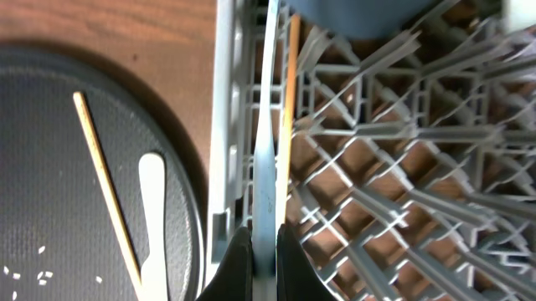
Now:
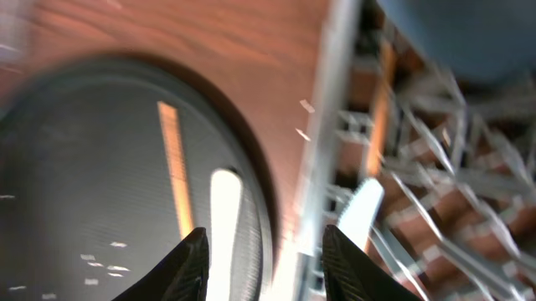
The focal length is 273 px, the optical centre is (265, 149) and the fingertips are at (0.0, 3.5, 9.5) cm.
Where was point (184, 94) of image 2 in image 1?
[96, 80]
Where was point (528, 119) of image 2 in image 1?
[411, 73]
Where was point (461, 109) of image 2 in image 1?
[354, 67]
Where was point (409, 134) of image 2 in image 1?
[314, 96]
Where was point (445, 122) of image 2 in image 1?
[343, 81]
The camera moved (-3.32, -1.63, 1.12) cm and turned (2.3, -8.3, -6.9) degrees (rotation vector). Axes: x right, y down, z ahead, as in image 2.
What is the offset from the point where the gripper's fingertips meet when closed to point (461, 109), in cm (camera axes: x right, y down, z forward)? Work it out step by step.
In image 1: (354, 67)
Lens distortion: small
With the camera's turn undone = (354, 67) rotated by (-2.3, 8.3, 6.9) degrees = (408, 88)
Disparity in x = 408 − 461 = -53 px
Pixels from centre = 408 − 265 = 143 px
Depth = (focal length × move right − pixels from centre × move ahead) ÷ disparity = (273 × (-3.32) − 143 × 1.12) ÷ (-53) = (-906.36 − 160.16) ÷ (-53) = -1066.52 ÷ (-53) = 20.1 cm
Right of the camera ≈ 14.6 cm
Down from the camera ≈ -3.0 cm
From the fingertips = (right, down, depth) − fingertips = (14.6, -3.0, 20.1) − (0.0, 3.5, 9.5) = (14.6, -6.5, 10.6) cm
Is that point where the fingertips would close? no
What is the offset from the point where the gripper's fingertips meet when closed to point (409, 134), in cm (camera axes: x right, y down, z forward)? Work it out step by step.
In image 1: (314, 96)
Lens distortion: small
With the camera's turn undone = (314, 96) rotated by (-2.3, 8.3, 6.9) degrees = (361, 114)
Disparity in x = 361 − 409 = -48 px
Pixels from centre = 361 − 265 = 96 px
Depth = (focal length × move right − pixels from centre × move ahead) ÷ disparity = (273 × (-3.32) − 96 × 1.12) ÷ (-48) = (-906.36 − 107.52) ÷ (-48) = -1013.88 ÷ (-48) = 21.1 cm
Right of the camera = (x − centre x) × depth ÷ focal length = (409 − 265) × 21.1 ÷ 273 = 11.1 cm
Down from the camera = (y − centre y) × depth ÷ focal length = (134 − 149) × 21.1 ÷ 273 = -1.2 cm
From the fingertips = (right, down, depth) − fingertips = (11.1, -1.2, 21.1) − (0.0, 3.5, 9.5) = (11.1, -4.7, 11.6) cm
Is that point where the fingertips would close? no
